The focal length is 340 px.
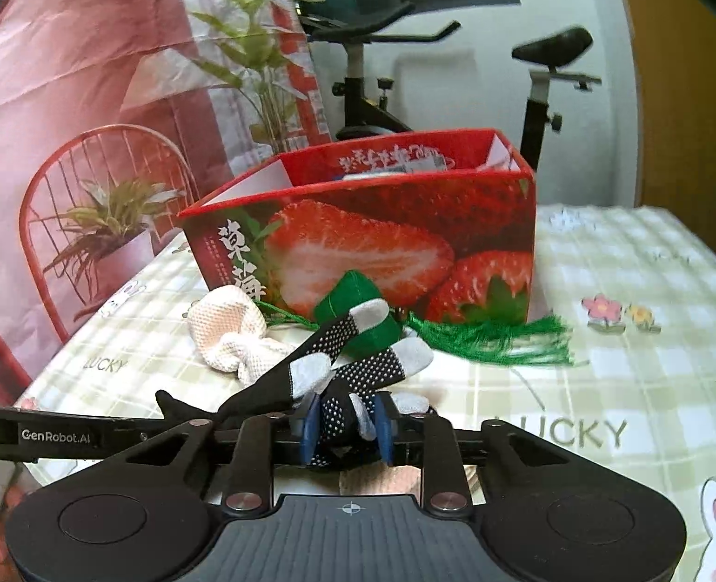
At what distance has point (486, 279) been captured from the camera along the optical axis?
0.247 m

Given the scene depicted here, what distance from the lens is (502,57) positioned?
0.932 metres

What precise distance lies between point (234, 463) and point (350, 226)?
8.21 inches

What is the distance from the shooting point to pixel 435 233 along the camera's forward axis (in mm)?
239

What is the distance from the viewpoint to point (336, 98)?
3.571 feet

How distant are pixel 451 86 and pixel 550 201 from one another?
1.813 ft

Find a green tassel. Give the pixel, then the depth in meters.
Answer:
(494,337), 0.257 meters

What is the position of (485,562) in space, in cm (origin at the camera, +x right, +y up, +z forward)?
(2.0, -4.0, 3.8)

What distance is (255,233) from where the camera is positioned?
0.283 metres

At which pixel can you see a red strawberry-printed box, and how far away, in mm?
[387, 244], 255 mm

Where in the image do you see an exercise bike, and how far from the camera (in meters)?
(354, 98), 1.032 meters

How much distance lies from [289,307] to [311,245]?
2.92 inches

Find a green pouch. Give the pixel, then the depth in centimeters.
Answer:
(348, 292), 24.8 centimeters

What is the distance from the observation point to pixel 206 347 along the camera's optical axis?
292 mm

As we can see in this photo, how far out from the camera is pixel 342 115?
1117 millimetres

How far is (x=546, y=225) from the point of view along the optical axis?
1.353 ft

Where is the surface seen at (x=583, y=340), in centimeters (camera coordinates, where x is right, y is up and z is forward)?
(17.9, -3.5, 23.1)

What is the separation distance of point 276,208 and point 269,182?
0.663 feet

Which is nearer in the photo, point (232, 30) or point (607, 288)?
point (607, 288)

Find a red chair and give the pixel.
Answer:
(32,262)

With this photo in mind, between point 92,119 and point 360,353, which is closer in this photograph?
point 360,353

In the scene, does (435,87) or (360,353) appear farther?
(435,87)
